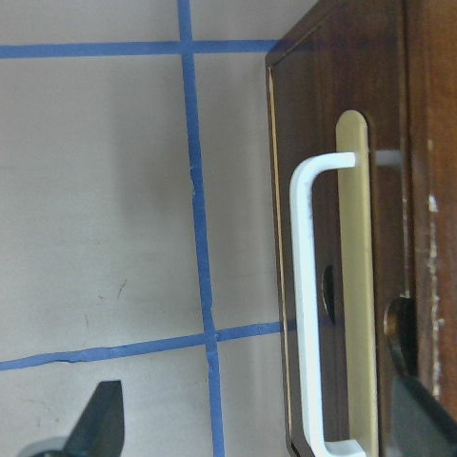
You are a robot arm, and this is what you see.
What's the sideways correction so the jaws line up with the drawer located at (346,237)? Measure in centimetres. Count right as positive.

+5.7

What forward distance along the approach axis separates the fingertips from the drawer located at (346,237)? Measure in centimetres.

8.9

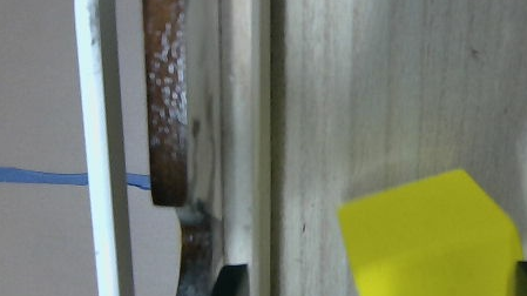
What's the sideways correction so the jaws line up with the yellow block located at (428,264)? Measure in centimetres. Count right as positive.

+1.6

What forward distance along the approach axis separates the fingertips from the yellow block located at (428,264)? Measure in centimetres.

0.9

